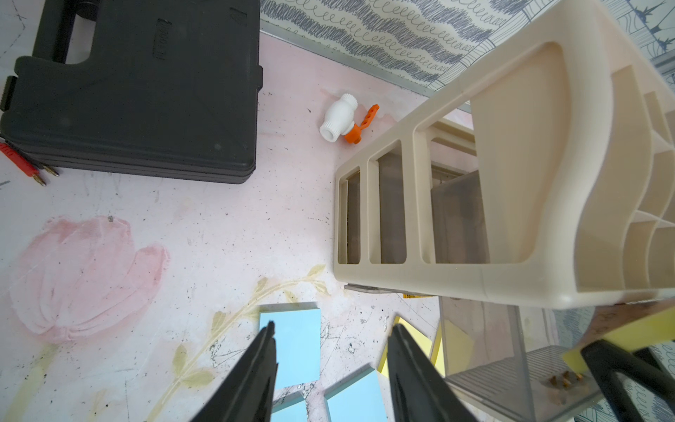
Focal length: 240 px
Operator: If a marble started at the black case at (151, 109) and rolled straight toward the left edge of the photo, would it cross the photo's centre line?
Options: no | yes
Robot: no
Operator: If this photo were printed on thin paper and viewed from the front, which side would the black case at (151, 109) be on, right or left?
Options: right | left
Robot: left
